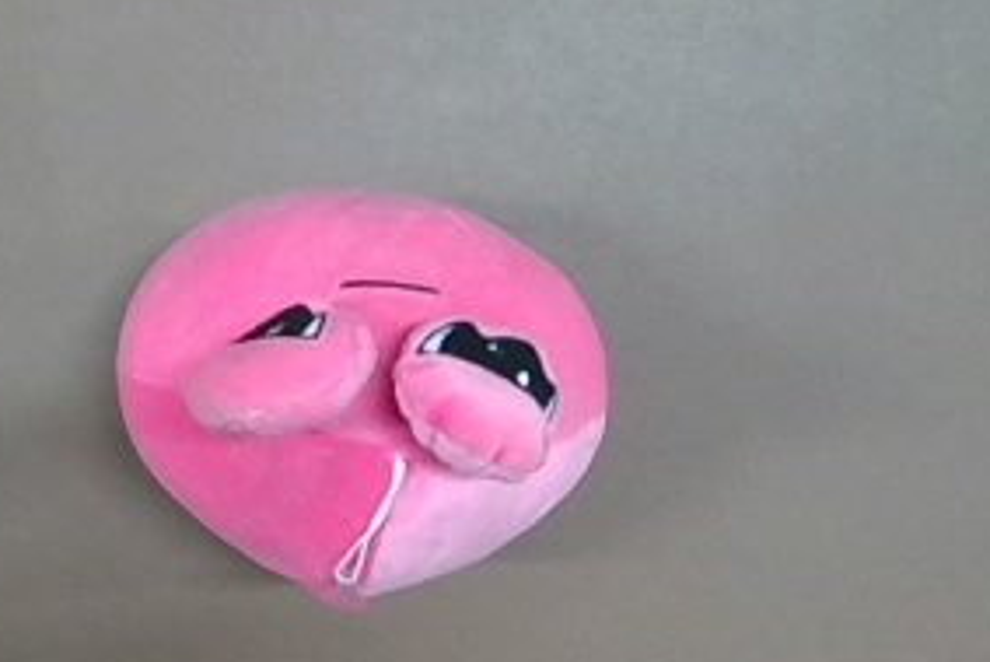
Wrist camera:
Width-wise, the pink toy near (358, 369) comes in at 17cm.
